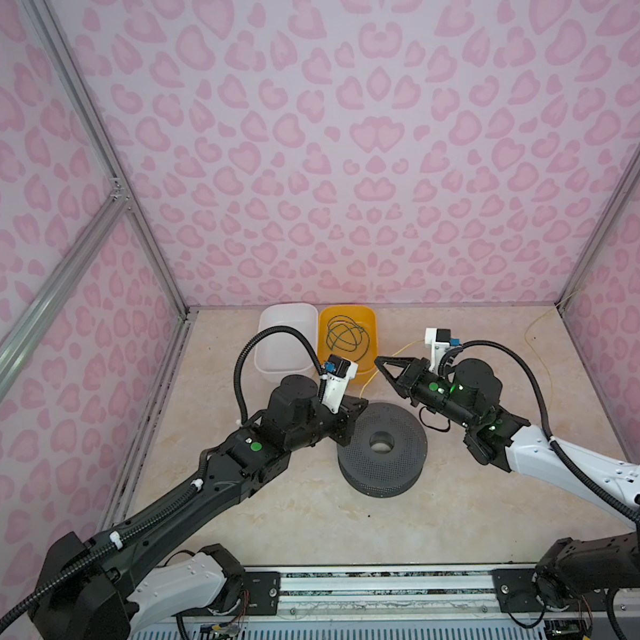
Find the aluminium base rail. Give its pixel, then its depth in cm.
(362, 603), 74.1 cm
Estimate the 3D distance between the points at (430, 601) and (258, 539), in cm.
35.4
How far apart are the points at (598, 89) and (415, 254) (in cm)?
52.5
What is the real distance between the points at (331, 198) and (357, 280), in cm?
27.2
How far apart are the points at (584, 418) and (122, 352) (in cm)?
115.7
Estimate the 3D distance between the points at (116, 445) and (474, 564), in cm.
84.0
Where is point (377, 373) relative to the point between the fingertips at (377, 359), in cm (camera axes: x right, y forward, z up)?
-0.2, -1.4, -2.6
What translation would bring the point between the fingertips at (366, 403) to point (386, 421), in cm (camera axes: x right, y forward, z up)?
5.2, 15.2, -6.5
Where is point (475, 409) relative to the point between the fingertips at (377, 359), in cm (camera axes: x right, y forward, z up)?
14.0, -14.5, -7.1
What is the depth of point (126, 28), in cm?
73.3
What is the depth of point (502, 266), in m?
1.163
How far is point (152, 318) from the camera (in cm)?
112.4
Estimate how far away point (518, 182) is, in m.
0.968
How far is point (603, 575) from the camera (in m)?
0.559
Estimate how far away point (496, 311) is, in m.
1.228
